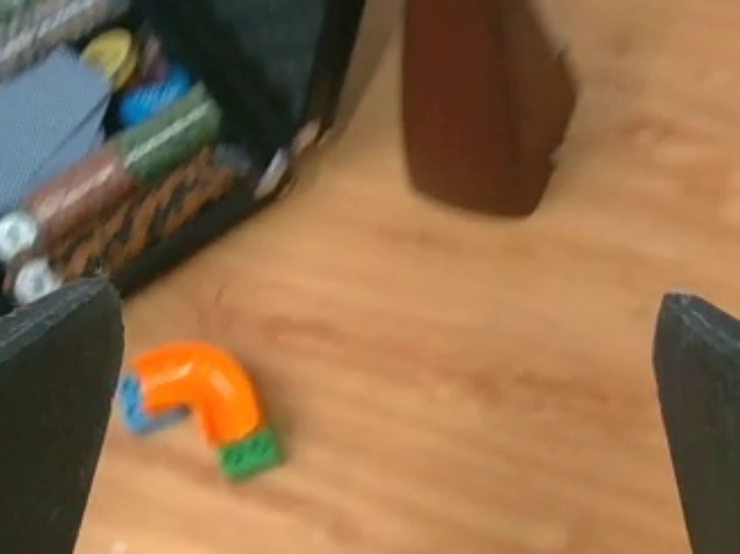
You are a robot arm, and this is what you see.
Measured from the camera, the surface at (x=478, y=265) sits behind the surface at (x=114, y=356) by 0.45m.
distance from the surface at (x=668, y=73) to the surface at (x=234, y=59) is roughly 0.29m
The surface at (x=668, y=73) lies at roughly 0.62m from the camera.
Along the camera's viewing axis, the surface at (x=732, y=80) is 0.61m out.
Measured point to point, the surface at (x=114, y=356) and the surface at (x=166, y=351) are 0.43m apart.
